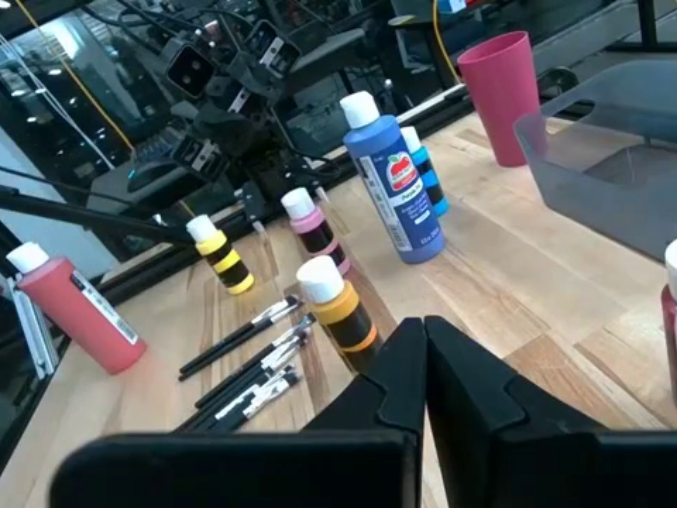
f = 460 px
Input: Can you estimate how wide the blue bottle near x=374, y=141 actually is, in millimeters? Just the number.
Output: 45
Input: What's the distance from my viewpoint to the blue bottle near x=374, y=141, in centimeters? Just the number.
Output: 38.4
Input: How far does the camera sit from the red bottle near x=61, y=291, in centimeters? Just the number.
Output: 46.1
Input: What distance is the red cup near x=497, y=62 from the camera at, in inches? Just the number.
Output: 18.1
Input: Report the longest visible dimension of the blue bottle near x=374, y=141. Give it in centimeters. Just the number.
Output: 16.6
